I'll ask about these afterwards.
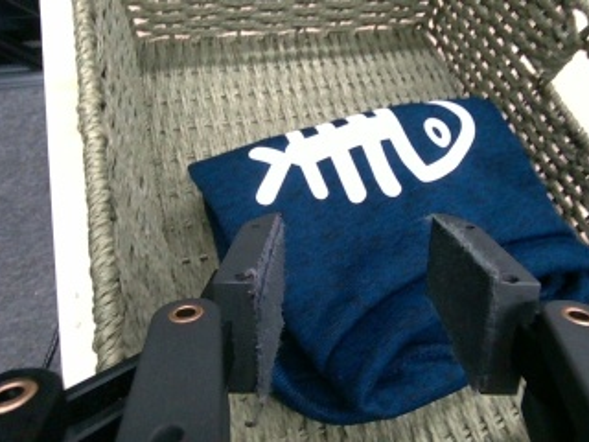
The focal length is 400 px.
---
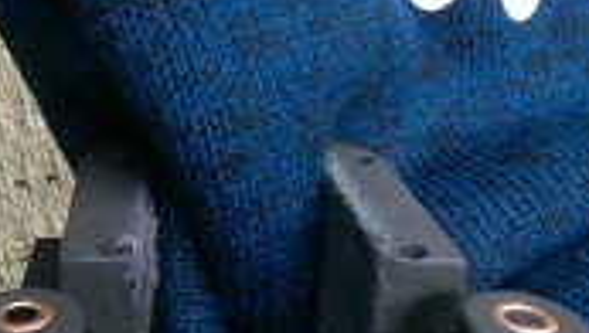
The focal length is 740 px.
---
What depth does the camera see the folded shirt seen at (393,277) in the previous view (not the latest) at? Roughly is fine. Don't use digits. Nineteen centimetres
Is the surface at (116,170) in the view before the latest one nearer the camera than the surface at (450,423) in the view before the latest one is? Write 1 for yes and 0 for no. 1
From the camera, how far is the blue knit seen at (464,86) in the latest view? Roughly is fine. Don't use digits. Thirteen centimetres
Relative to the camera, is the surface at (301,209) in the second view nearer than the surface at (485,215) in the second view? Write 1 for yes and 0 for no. 1
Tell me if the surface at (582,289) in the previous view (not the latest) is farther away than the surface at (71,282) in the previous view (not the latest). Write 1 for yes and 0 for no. 0
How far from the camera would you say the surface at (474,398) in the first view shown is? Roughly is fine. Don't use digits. Twenty-two centimetres
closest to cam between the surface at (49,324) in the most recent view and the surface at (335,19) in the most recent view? The surface at (49,324) in the most recent view
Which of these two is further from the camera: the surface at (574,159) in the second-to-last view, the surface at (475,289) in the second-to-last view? The surface at (574,159) in the second-to-last view
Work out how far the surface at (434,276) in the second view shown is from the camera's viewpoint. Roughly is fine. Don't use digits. Eight centimetres
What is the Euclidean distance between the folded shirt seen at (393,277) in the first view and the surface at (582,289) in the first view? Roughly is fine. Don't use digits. Eleven centimetres
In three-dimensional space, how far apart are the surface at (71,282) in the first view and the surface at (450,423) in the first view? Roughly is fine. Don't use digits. Twenty-three centimetres
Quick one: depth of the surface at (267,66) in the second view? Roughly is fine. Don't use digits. Nine centimetres
